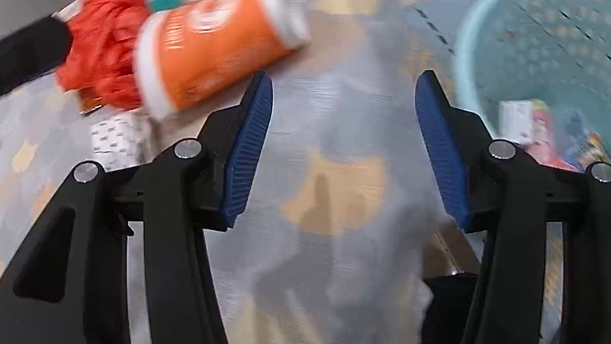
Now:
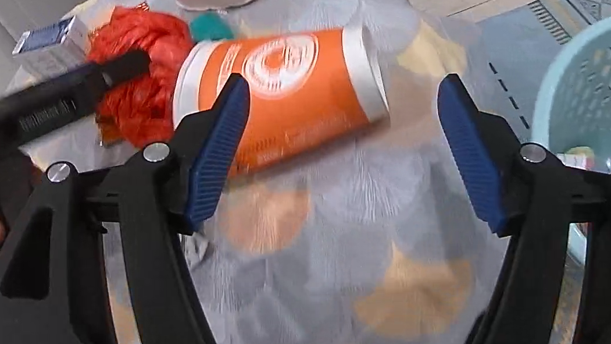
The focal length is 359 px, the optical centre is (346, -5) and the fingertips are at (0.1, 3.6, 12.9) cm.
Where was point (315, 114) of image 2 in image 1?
[241, 44]
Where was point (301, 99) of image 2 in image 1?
[229, 32]
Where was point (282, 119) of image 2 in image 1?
[215, 49]
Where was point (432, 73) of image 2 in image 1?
[344, 12]
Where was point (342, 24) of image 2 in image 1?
out of view
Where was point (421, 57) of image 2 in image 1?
[335, 0]
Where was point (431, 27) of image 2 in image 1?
out of view
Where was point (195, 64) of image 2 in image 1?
[152, 25]
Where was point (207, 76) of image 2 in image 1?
[161, 32]
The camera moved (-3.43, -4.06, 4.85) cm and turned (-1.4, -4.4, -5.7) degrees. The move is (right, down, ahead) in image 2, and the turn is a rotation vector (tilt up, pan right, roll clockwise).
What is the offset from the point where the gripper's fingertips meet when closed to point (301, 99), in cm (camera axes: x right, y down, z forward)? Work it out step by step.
Same point in image 1: (229, 32)
Lens distortion: small
Corrected for the turn = (229, 32) rotated by (1.4, 4.4, 5.7) degrees = (256, 12)
Parallax in y = 12 - 99 = -87 px
Pixels from centre = 12 - (-5) = 17 px
Depth = (focal length * move down - pixels from centre * move ahead) / parallax = (359 * (-4.06) - 17 * 4.85) / (-87) = (-1457.54 - 82.45) / (-87) = -1539.99 / (-87) = 17.7 cm
Right of the camera ≈ -2.3 cm
Down from the camera ≈ 5.3 cm
From the fingertips = (right, down, depth) - fingertips = (-2.3, 5.3, 17.7) - (0.1, 3.6, 12.9) = (-2.4, 1.7, 4.8) cm
Between the fingers? no
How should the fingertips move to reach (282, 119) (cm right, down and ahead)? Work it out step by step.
Same point in image 1: (215, 49)
Lens distortion: small
Corrected for the turn = (215, 49) rotated by (1.4, 4.4, 5.7) degrees = (242, 27)
Parallax in y = 27 - 119 = -92 px
Pixels from centre = 27 - (-5) = 32 px
Depth = (focal length * move down - pixels from centre * move ahead) / parallax = (359 * (-4.06) - 32 * 4.85) / (-92) = (-1457.54 - 155.2) / (-92) = -1612.74 / (-92) = 17.5 cm
Right of the camera ≈ -3.3 cm
Down from the camera ≈ 6.4 cm
From the fingertips = (right, down, depth) - fingertips = (-3.3, 6.4, 17.5) - (0.1, 3.6, 12.9) = (-3.4, 2.8, 4.6) cm
Between the fingers? no
